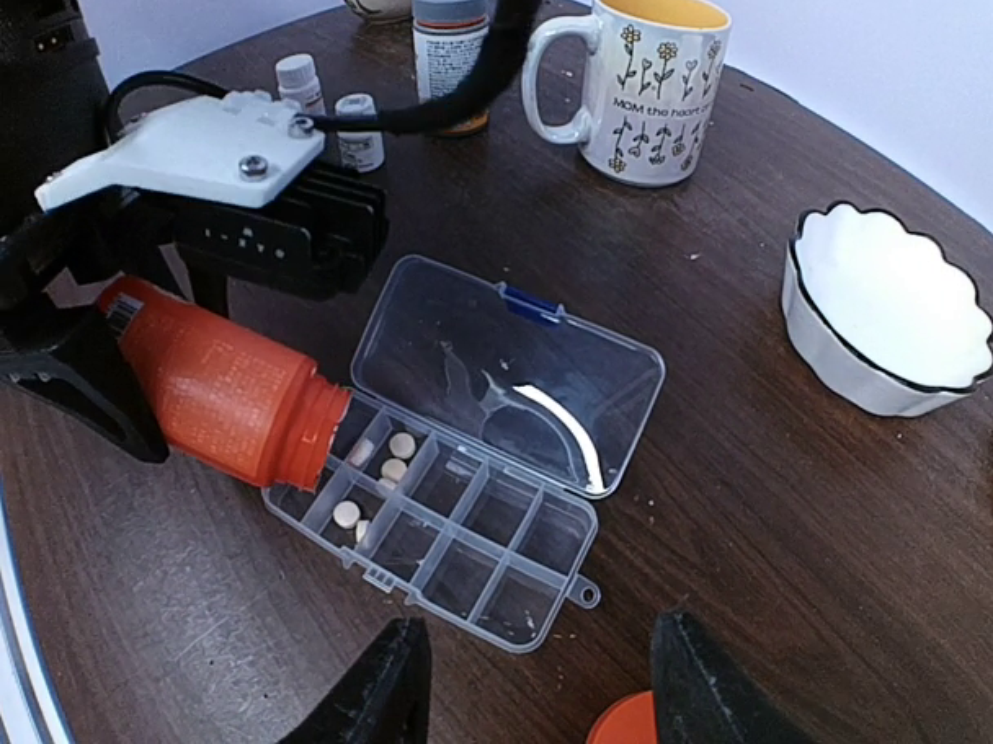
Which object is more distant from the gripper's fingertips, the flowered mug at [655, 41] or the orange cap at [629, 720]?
The flowered mug.

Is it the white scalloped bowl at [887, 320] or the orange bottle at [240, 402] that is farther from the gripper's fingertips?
The white scalloped bowl.

